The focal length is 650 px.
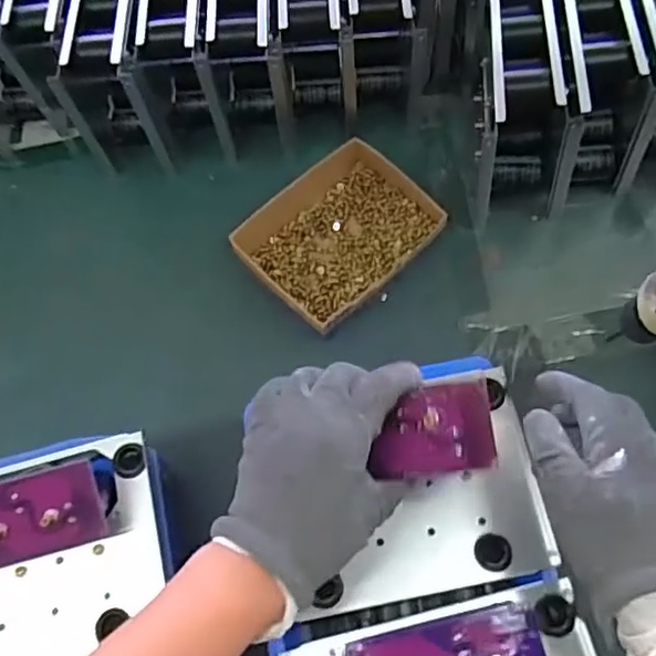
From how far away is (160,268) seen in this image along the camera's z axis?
68.3 centimetres

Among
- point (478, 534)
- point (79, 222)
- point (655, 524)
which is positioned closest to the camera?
point (655, 524)

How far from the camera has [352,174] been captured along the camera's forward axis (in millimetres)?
668

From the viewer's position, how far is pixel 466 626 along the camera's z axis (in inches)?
17.09

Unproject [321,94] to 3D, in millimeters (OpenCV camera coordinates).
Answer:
(-7, -250, 688)

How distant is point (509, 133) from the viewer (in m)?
0.619

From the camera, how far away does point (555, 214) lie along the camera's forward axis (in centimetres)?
63.1

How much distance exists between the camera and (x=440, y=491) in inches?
18.74

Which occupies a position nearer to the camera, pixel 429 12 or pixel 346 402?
pixel 346 402

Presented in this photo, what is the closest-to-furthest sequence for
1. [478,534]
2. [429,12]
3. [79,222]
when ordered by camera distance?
[478,534] < [429,12] < [79,222]

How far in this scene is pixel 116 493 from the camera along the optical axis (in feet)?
1.630

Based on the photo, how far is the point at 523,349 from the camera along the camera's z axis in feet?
1.967

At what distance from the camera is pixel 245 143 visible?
0.700 metres

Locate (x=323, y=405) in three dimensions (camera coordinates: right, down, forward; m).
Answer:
(-0.002, 0.042, 0.357)

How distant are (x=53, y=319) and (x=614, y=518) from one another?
0.541m

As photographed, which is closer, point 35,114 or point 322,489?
point 322,489

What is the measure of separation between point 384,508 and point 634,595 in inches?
5.29

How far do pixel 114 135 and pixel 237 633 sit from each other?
0.556 metres

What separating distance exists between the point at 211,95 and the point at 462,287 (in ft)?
0.989

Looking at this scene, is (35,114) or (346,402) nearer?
(346,402)

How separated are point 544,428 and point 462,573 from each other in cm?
13.6

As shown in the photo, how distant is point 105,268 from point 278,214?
7.34 inches

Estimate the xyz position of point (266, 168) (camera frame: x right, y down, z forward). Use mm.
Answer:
(-67, -172, 699)
